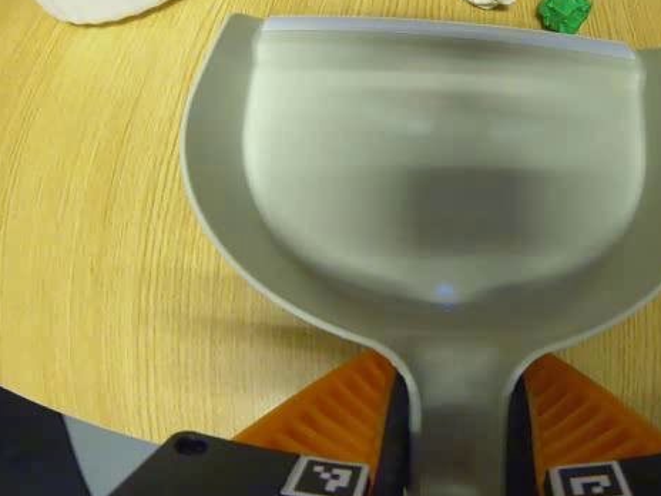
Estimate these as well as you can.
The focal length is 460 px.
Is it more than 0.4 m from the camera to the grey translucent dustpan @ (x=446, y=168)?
no
